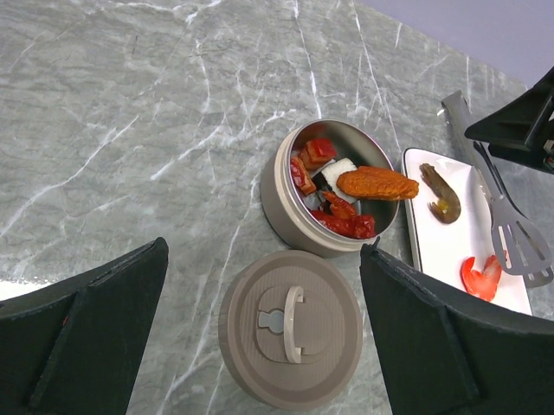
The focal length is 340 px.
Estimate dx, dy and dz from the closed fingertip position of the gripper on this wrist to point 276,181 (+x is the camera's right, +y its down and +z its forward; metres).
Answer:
(0.007, -0.040, 0.113)

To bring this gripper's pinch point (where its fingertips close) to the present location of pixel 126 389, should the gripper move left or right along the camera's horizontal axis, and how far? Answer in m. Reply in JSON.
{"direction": "left", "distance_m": 0.044}

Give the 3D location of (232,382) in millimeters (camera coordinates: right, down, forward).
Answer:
(-31, 122, 238)

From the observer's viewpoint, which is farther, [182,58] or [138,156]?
[182,58]

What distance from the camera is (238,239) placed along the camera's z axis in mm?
277

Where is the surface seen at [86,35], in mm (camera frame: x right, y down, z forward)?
(-159, -147, 282)

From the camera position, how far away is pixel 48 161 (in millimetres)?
236

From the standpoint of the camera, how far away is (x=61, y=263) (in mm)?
219

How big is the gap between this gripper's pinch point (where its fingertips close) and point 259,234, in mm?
138

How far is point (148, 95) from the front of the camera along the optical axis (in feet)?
0.944

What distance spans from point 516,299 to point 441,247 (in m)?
0.102

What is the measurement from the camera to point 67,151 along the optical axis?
24.4cm

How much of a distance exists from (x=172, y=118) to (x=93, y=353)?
23.4 cm

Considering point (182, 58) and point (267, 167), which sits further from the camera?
point (182, 58)

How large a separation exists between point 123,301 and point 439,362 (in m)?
0.093

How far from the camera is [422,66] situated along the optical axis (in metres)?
0.495

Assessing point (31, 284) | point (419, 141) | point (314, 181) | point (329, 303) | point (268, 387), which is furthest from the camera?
point (419, 141)

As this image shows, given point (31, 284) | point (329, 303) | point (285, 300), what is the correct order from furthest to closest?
point (329, 303)
point (285, 300)
point (31, 284)

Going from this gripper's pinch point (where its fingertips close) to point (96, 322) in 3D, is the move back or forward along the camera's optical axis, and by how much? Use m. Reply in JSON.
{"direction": "back", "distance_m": 0.056}

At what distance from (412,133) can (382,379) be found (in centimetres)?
29.1

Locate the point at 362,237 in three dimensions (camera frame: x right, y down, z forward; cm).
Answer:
(6.6, 2.1, 25.9)

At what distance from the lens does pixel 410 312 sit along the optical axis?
9.2cm

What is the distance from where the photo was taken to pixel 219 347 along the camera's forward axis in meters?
0.242

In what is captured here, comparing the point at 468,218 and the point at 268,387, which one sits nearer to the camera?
the point at 268,387

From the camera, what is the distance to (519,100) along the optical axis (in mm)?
363

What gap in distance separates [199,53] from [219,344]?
0.265m

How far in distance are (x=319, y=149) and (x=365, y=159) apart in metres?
0.046
